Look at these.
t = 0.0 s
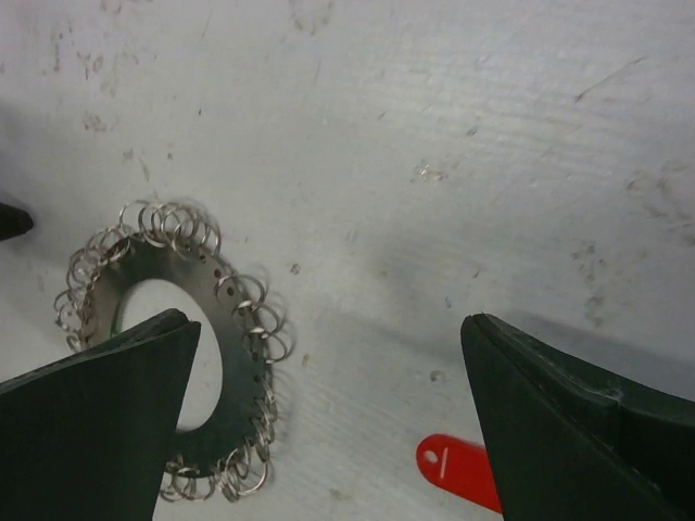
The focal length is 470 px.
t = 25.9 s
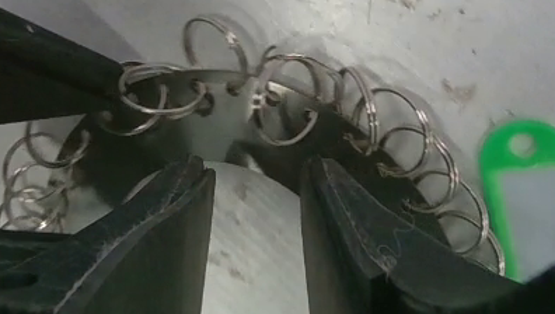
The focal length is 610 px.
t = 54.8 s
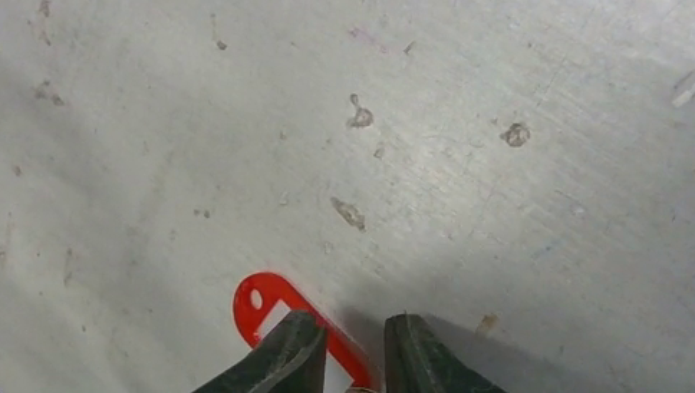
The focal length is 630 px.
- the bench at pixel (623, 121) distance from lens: 12 cm
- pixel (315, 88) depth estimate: 15 cm
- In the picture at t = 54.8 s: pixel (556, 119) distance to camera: 13 cm
